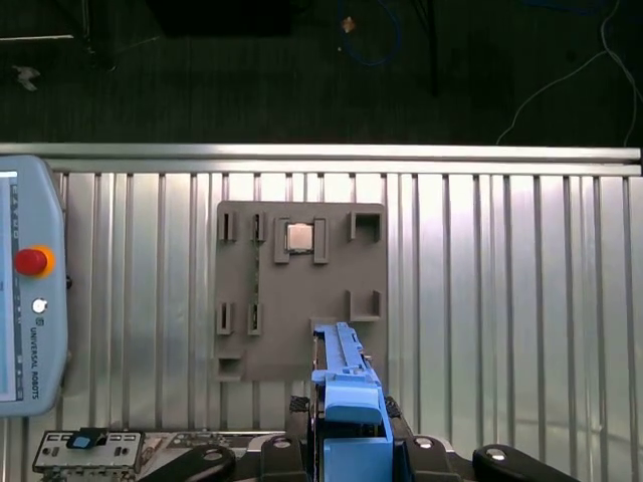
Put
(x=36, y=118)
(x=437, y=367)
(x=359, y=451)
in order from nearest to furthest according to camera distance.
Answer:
(x=359, y=451) < (x=437, y=367) < (x=36, y=118)

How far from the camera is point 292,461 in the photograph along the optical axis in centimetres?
9.9

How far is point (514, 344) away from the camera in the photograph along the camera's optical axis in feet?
1.638

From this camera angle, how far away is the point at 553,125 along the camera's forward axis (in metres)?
1.354

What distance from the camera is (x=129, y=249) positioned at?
48.7cm

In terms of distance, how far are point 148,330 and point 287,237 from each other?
206 millimetres

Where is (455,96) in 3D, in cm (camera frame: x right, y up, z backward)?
(45.5, 50.5, -134.4)

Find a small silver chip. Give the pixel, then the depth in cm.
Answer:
(298, 237), 47.7 cm

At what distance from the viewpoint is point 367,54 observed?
1340 millimetres

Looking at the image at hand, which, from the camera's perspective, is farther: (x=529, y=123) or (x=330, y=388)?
(x=529, y=123)

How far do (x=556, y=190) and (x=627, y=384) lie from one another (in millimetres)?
264

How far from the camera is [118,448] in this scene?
35.0cm

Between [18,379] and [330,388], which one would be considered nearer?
[330,388]

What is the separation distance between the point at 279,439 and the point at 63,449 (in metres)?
0.348

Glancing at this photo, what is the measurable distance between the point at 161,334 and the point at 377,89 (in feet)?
3.702

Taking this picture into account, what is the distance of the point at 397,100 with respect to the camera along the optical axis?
4.381 feet

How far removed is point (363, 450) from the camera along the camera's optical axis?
0.118 metres

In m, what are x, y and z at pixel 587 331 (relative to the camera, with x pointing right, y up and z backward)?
(0.340, -0.111, -0.504)
